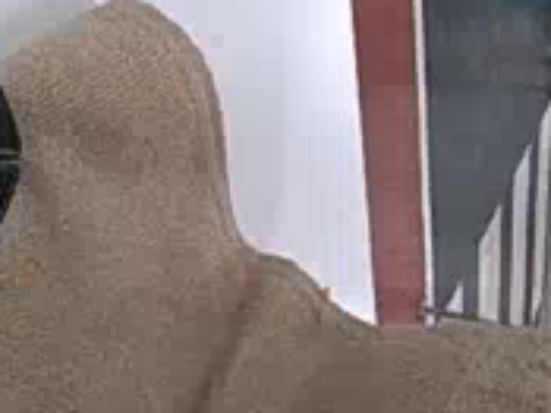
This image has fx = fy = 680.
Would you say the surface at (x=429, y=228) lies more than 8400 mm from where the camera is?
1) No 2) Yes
1
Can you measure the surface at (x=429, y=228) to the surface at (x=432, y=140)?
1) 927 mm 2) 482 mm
2
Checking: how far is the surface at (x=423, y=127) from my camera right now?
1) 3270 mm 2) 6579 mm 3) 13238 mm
1
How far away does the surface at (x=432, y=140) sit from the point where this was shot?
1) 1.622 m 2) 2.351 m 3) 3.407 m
3
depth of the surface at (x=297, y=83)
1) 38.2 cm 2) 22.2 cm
1
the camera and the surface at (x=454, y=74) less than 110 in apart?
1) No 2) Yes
1
